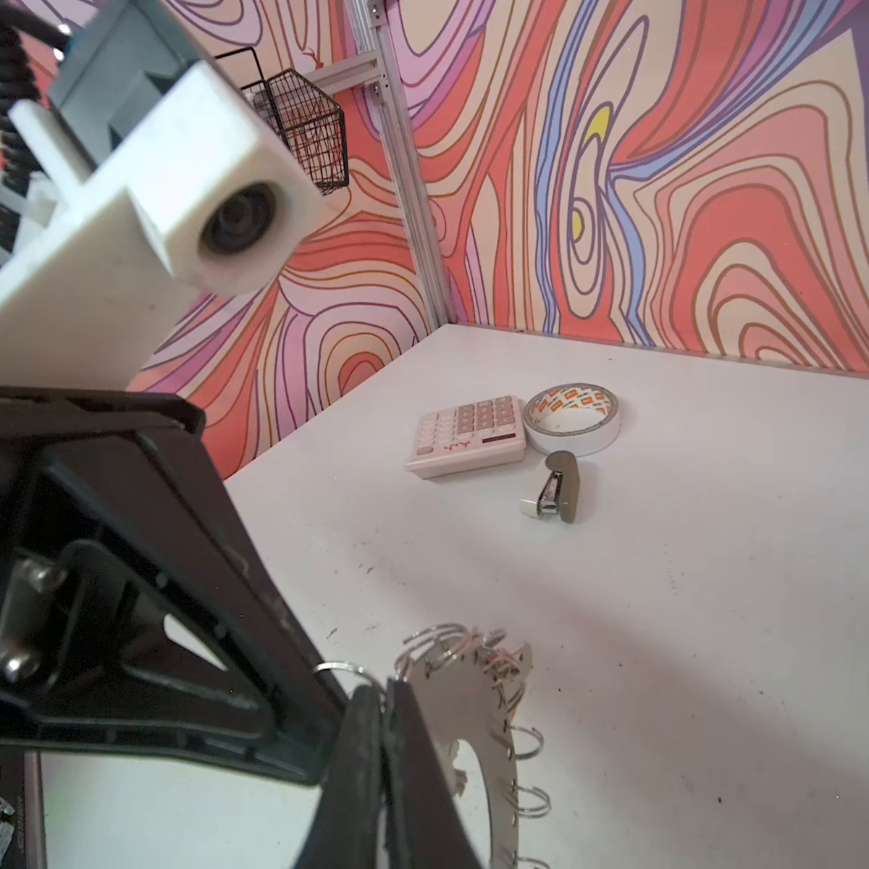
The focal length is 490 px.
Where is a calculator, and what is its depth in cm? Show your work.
Location: (473, 436)
Opposite edges: (413, 447), (523, 426)
Size in the image = √((523 − 413)² + (447 − 426)²) = 112 px
Physical size ≈ 11.6 cm
Depth = focal length × physical size / size in the image = 490 × 11.6 / 112 = 50.8 cm
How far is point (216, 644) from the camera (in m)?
0.10
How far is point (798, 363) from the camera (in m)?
0.50
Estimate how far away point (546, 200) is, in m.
0.63
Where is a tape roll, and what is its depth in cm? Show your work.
Location: (574, 411)
Opposite edges: (523, 419), (619, 419)
Size in the image = 619 − 523 = 96 px
Physical size ≈ 9.1 cm
Depth = focal length × physical size / size in the image = 490 × 9.1 / 96 = 46.4 cm
